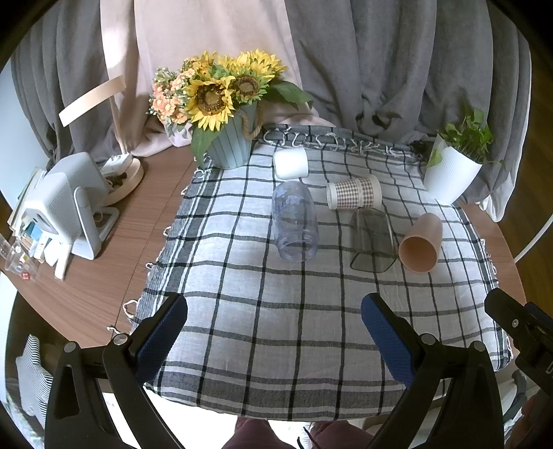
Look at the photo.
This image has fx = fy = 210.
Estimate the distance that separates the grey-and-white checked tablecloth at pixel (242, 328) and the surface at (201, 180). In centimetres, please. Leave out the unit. 34.0
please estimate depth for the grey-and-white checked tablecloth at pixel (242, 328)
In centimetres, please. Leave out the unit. 26.5
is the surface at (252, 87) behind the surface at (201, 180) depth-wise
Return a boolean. False
